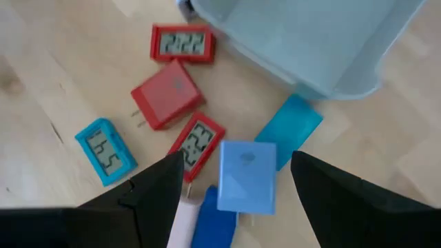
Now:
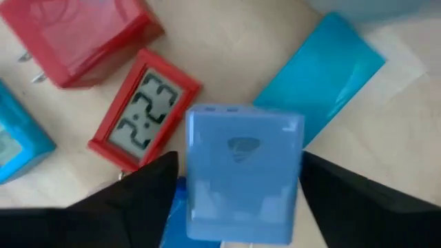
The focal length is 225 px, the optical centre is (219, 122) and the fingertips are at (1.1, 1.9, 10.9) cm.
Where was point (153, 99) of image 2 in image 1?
[199, 137]
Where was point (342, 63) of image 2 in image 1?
[300, 119]
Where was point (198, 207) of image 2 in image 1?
[224, 189]
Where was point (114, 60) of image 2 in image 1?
[180, 116]
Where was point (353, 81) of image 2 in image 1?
[306, 129]
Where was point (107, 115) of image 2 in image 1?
[173, 145]
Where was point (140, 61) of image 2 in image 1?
[193, 117]
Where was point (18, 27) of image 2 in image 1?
[139, 100]
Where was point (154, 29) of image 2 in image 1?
[202, 101]
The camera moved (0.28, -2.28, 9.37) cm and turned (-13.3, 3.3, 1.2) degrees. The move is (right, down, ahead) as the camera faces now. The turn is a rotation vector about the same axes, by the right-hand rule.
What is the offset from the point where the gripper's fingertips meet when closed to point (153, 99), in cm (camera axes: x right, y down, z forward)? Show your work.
In image 1: (199, 137)
Lens distortion: small
Without the rotation = (199, 137) rotated by (13.3, -3.3, -1.2) degrees = (185, 85)
Parallax in x = 185 − 153 = 32 px
Pixels from centre = 185 − 219 = -34 px
Depth = (focal length × move right − pixels from centre × move ahead) ÷ parallax = (225 × 0.28 − (-34) × 9.37) ÷ 32 = (63 − (-318.58)) ÷ 32 = 381.58 ÷ 32 = 11.9 cm
Right of the camera = (x − centre x) × depth ÷ focal length = (153 − 219) × 11.9 ÷ 225 = -3.5 cm
Down from the camera = (y − centre y) × depth ÷ focal length = (99 − 122) × 11.9 ÷ 225 = -1.2 cm
From the fingertips = (right, down, depth) − fingertips = (-3.5, -1.2, 11.9) − (1.1, 1.9, 10.9) = (-4.6, -3.1, 1.0) cm
Between the fingers? no
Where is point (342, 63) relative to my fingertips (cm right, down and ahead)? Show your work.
In image 1: (300, 119)
Lens distortion: small
Without the rotation = (300, 119) rotated by (13.3, -3.3, -1.2) degrees = (287, 65)
Parallax in x = 287 − 342 = -55 px
Pixels from centre = 287 − 219 = 68 px
Depth = (focal length × move right − pixels from centre × move ahead) ÷ parallax = (225 × 0.28 − 68 × 9.37) ÷ (-55) = (63 − 637.16) ÷ (-55) = -574.16 ÷ (-55) = 10.4 cm
Right of the camera = (x − centre x) × depth ÷ focal length = (342 − 219) × 10.4 ÷ 225 = 5.7 cm
Down from the camera = (y − centre y) × depth ÷ focal length = (63 − 122) × 10.4 ÷ 225 = -2.7 cm
From the fingertips = (right, down, depth) − fingertips = (5.7, -2.7, 10.4) − (1.1, 1.9, 10.9) = (4.6, -4.6, -0.5) cm
Between the fingers? no
